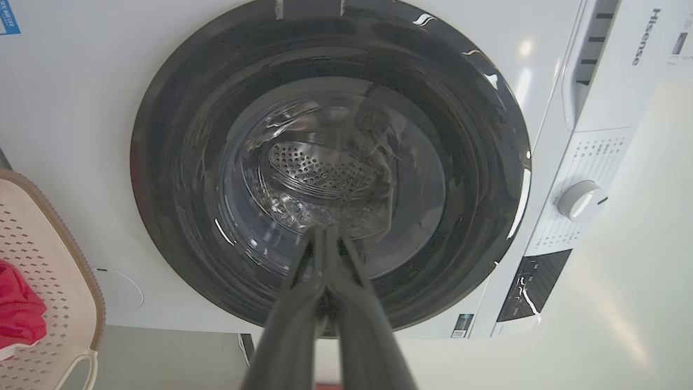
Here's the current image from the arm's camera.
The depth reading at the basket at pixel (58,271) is 434mm.
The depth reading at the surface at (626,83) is 380mm.
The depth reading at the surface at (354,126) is 439mm.
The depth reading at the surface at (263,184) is 486mm.
